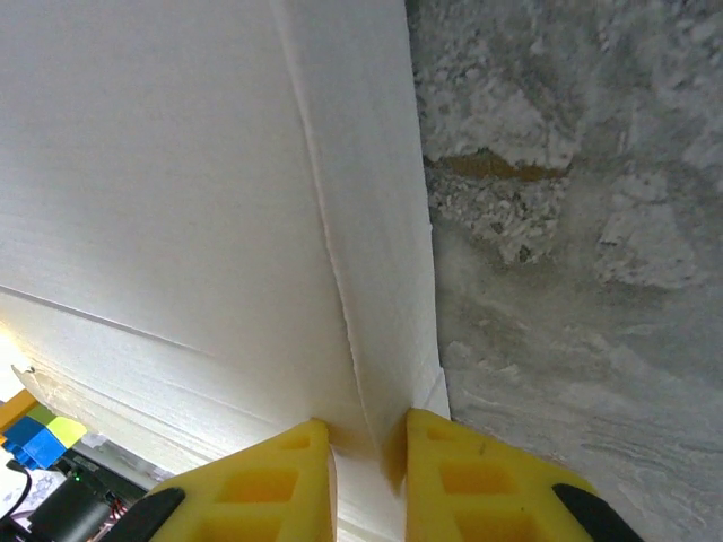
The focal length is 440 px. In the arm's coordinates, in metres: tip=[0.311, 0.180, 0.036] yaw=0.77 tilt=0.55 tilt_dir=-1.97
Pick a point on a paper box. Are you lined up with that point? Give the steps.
Paper box: at (170, 169)
Where the gripper would land: (368, 437)
Error right in the image ≈ -0.042 m
Error up in the image ≈ 0.052 m
Image right, in the arm's axes = (cos(yaw), sin(yaw)) = (cos(0.77), sin(0.77)) = (0.718, 0.696)
Image up, in the arm's axes = (-sin(yaw), cos(yaw)) = (-0.696, 0.718)
Move = error right × image right + error up × image up = -0.042 × (0.718, 0.696) + 0.052 × (-0.696, 0.718) = (-0.066, 0.008) m
New position = tip + move = (0.311, 0.180) + (-0.066, 0.008) = (0.245, 0.188) m
Length of the move = √((-0.066)² + 0.008²) = 0.066 m
Lined up (within 0.02 m)? 0.066 ≥ 0.02, so no
